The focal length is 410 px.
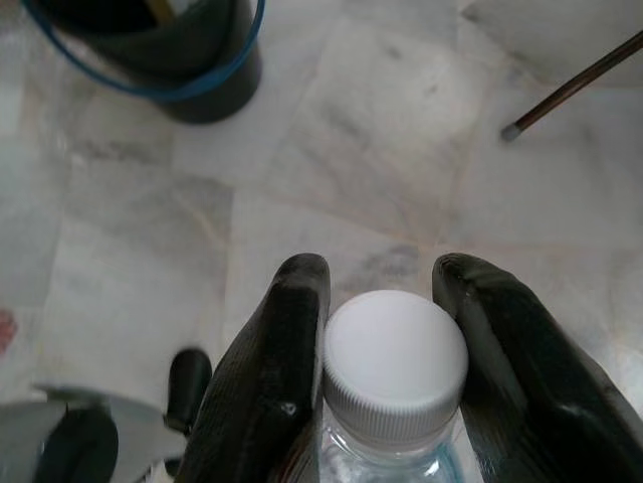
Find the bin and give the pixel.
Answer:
(160, 49)

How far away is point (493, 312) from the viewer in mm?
67

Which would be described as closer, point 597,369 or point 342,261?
point 597,369

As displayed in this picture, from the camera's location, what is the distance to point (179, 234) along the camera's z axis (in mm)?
722

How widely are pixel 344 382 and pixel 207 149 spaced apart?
0.739 metres

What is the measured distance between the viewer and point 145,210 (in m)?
0.736

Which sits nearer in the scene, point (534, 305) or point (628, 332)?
point (534, 305)

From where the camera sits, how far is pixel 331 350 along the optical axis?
7.5 centimetres

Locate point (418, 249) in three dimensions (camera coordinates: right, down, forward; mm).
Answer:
(170, 21, 696)

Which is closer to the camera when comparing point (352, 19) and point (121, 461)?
point (121, 461)

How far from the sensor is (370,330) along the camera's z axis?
3.07 inches

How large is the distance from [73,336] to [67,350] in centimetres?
2.5

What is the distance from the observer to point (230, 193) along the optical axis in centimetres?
73.2

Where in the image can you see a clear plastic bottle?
[393, 375]

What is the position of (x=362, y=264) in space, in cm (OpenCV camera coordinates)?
(7.3, 4.7, 69.6)

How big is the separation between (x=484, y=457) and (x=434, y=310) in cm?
2.7

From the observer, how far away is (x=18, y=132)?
78.7 centimetres

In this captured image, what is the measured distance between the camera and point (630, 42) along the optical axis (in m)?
0.657

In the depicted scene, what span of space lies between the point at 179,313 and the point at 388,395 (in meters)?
0.686
